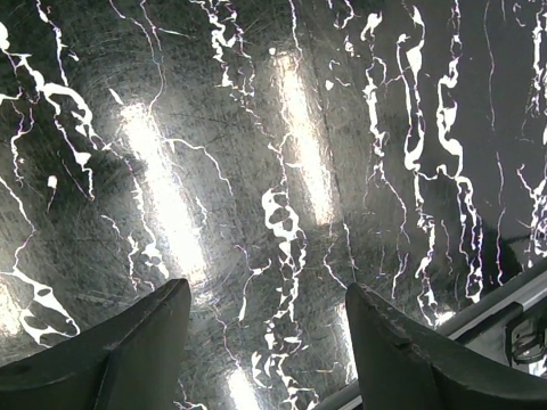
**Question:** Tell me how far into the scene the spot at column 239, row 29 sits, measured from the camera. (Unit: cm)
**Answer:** Maybe 27.8 centimeters.

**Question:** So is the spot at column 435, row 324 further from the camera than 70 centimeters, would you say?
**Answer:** nope

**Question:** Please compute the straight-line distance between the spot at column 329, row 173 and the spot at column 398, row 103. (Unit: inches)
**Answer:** Around 3.1 inches.

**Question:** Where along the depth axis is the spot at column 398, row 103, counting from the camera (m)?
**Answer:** About 0.347 meters.

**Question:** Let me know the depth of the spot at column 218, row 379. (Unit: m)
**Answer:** Maybe 0.327 meters.

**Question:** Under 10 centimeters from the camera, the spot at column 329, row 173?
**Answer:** nope

